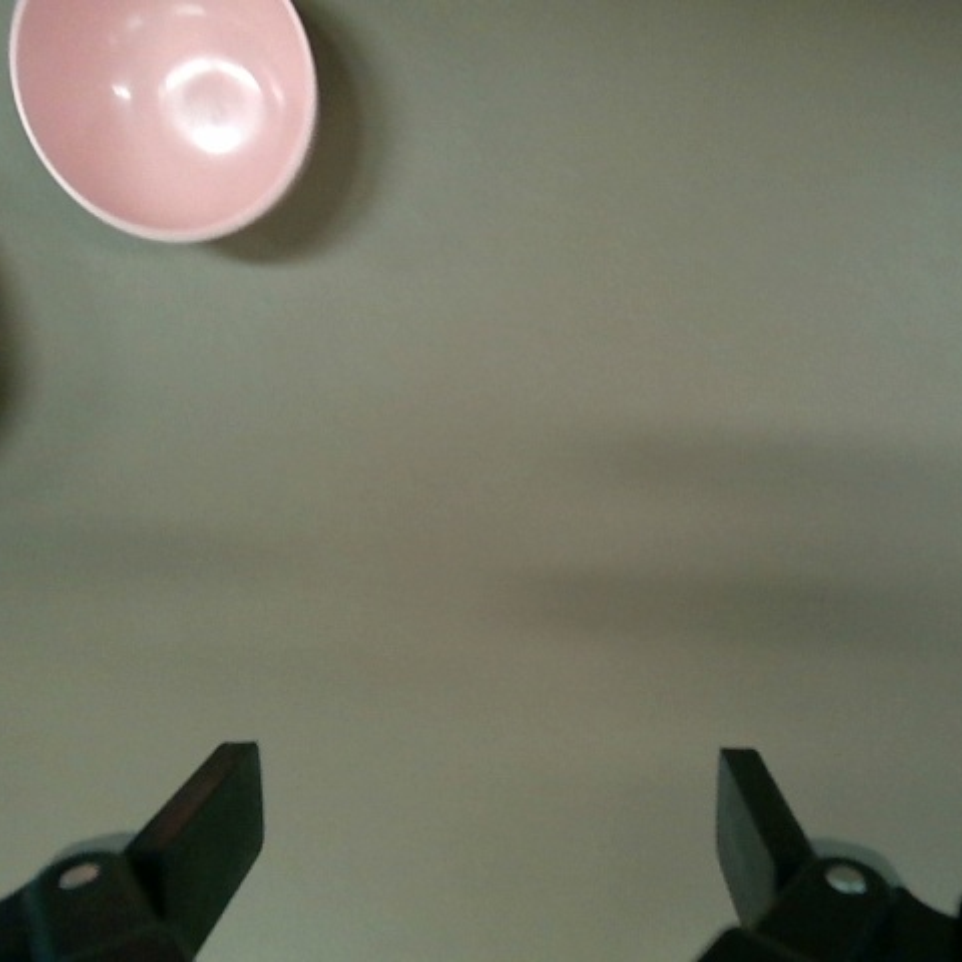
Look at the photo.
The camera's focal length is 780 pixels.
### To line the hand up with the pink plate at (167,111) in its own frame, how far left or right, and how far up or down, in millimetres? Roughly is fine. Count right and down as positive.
(-180, -222)

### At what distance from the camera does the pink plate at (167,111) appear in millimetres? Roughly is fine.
391

